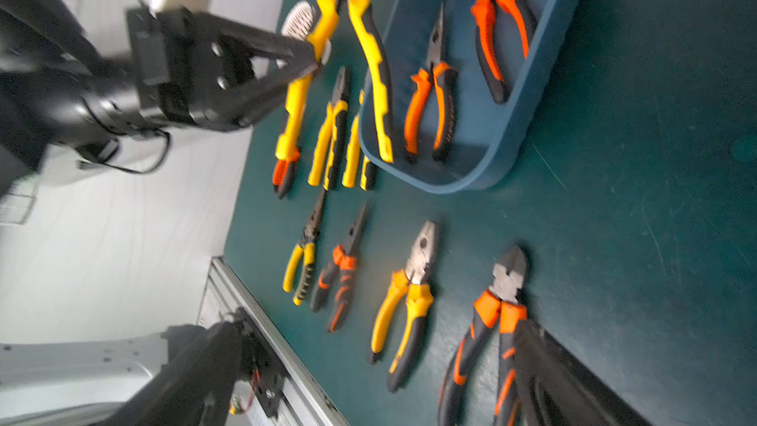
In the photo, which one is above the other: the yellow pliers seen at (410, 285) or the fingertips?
the yellow pliers seen at (410, 285)
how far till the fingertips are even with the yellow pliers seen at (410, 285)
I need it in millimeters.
162 millimeters
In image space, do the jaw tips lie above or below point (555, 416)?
above
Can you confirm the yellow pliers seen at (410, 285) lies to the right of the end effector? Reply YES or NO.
YES
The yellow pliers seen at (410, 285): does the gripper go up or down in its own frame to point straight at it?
down
